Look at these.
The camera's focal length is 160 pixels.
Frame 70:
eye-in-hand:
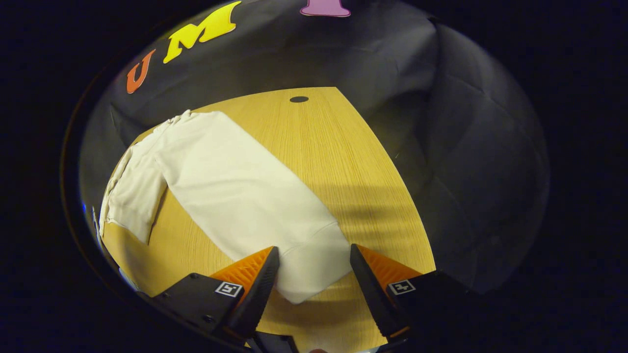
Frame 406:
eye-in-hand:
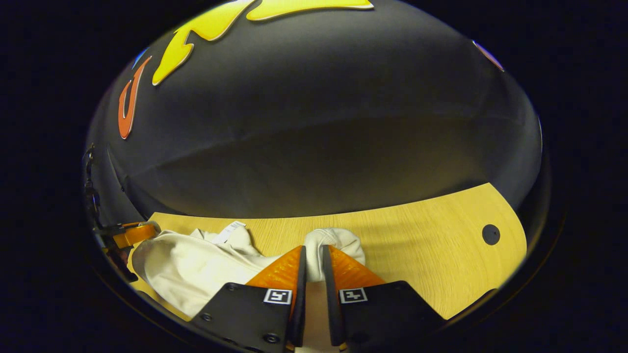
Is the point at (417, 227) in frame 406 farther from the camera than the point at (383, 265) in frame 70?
Yes.
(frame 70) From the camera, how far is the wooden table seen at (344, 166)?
216mm.
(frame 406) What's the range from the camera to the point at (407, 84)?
125mm.
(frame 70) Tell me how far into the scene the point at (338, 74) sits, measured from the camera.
418mm.
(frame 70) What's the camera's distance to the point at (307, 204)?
175mm.
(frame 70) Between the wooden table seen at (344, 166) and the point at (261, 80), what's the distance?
489mm.
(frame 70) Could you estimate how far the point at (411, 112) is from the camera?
458mm.
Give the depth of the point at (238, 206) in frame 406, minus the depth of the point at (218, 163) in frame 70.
55mm.
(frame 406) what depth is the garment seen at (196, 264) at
178mm.
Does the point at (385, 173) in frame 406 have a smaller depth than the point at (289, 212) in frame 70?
No.
